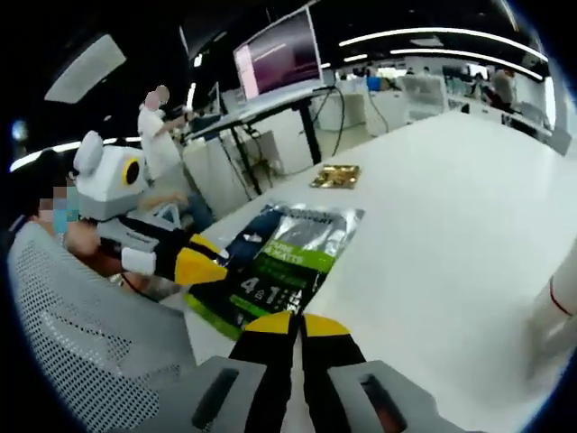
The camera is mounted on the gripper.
### how far past point (x=464, y=229) is point (x=430, y=99), depth-wise
Measure in centimeters.
100.9 centimetres.

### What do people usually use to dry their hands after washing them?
A towel

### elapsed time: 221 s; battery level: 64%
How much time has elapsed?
221 s

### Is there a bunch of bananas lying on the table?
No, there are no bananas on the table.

### What's the distance between the small gold sachet at (x=335, y=175) and the white table at (x=451, y=180), in centimeters?
16.5 centimetres.

### Is point (x=334, y=262) nearer the camera than the white table at (x=451, y=180), or is it the reverse?
Point (x=334, y=262).

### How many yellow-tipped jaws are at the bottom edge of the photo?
There are two yellow-tipped jaws at the bottom edge.

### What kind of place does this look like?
It looks like a large indoor office or lab with desks and screens.

